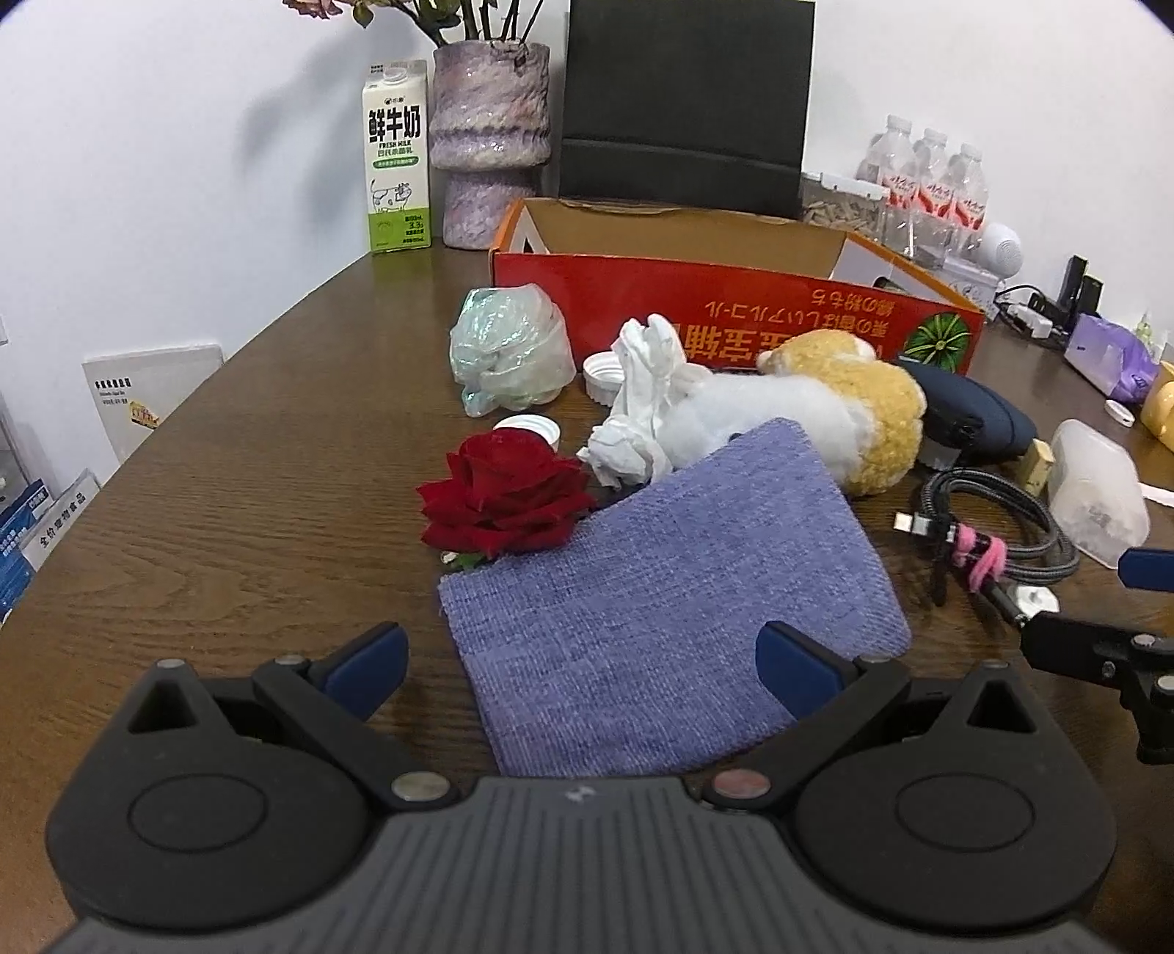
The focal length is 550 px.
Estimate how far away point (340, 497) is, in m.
0.225
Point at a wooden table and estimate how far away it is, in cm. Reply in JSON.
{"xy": [221, 529], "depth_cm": 20.4}
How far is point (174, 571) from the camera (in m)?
0.182
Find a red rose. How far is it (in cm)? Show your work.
Pixel: (507, 503)
Opposite edges: (421, 506), (588, 477)
Size in the image = √((588 − 421)² + (506 − 477)²) = 169 px
True size ≈ 6.0 cm
Depth = focal length × true size / size in the image = 550 × 6.0 / 169 = 19.5 cm
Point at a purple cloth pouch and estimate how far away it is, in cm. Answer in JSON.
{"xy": [665, 617], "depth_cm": 17.3}
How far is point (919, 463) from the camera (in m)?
0.262
